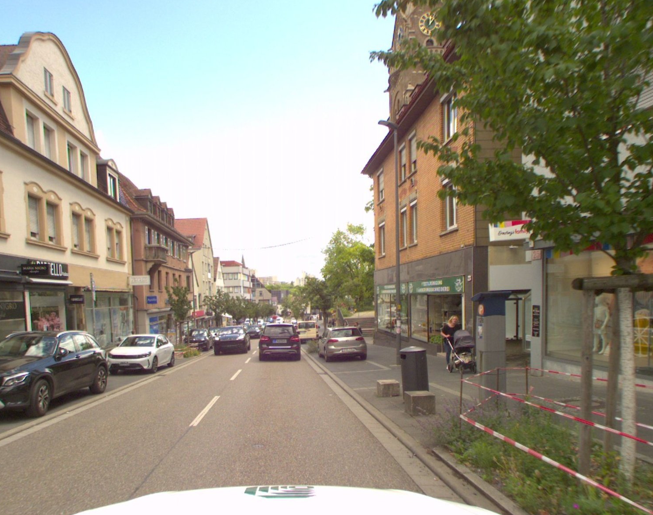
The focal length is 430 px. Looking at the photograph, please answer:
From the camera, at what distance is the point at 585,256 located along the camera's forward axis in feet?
35.9

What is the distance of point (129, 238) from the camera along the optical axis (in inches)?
1031

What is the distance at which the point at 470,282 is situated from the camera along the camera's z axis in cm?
1472

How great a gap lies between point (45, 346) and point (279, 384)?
20.9 ft

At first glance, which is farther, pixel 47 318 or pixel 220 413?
pixel 47 318

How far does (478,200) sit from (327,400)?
6021 mm

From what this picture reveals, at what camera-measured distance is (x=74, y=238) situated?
62.5 ft

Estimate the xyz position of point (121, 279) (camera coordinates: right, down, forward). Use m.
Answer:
(-12.34, 1.27, 24.22)

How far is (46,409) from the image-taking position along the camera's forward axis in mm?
7358

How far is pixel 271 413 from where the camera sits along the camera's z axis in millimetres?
7165

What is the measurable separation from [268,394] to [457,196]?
6962 millimetres

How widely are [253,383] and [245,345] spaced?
1387 cm

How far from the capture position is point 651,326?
8125 millimetres

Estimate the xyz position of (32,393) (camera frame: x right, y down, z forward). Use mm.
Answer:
(-5396, 2427, 6923)

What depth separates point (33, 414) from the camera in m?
6.99

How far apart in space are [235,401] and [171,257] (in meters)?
31.2

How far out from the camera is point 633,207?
137 inches

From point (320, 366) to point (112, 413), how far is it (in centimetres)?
976

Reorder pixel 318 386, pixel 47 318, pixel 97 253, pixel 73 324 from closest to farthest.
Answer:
pixel 318 386 < pixel 47 318 < pixel 73 324 < pixel 97 253

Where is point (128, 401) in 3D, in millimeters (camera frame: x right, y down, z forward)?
(-4574, 3241, 8946)

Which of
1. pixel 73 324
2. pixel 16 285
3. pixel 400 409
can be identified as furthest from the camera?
pixel 73 324

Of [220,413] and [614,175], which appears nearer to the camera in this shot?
[614,175]

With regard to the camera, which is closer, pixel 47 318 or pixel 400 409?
pixel 400 409
